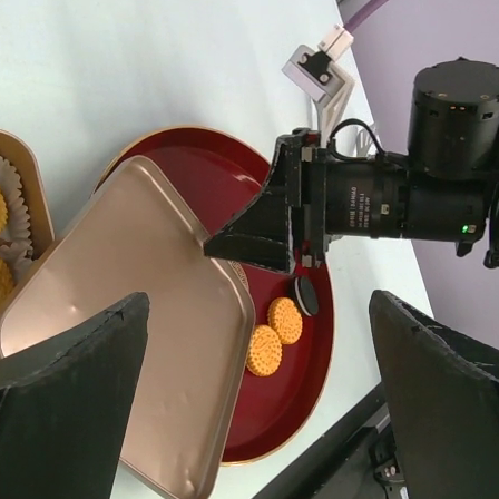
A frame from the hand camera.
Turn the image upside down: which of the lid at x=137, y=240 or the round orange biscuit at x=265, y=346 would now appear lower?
the lid

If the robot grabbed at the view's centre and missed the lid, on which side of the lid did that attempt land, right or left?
right

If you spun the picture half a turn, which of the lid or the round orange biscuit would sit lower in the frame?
the lid

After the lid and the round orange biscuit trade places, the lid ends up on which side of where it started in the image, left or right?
right

